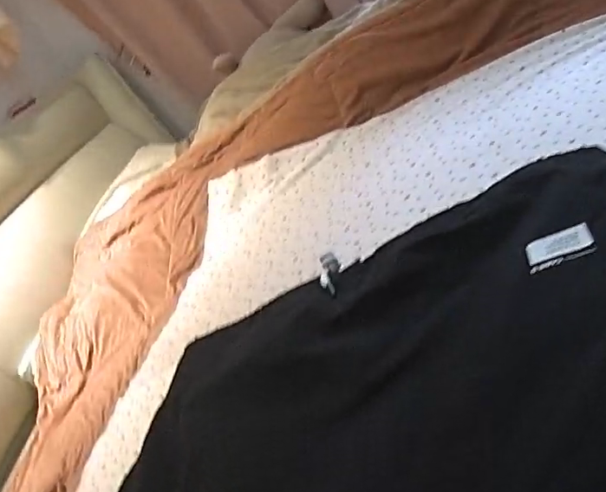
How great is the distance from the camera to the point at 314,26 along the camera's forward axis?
1.931 metres

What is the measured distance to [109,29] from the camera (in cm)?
210.6

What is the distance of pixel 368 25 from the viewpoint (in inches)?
45.50

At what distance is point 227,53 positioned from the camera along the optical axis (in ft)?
6.773

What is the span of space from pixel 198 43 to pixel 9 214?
95.0 cm

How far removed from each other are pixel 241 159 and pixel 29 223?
29.58 inches

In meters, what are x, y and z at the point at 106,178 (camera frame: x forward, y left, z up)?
(1.921, 0.724, 0.277)

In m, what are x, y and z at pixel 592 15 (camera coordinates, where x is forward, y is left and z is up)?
(0.902, -0.507, 0.489)

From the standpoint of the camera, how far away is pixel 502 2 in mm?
977

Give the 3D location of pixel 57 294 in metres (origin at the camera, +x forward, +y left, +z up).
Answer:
(1.528, 0.739, -0.096)

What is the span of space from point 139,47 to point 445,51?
4.977ft

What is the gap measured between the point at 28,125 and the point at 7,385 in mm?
1018

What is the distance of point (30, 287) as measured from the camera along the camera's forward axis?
1481 millimetres

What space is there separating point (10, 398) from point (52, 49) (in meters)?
1.465

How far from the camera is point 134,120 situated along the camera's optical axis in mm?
2166

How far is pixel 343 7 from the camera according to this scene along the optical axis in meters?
1.839

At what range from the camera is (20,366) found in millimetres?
1314
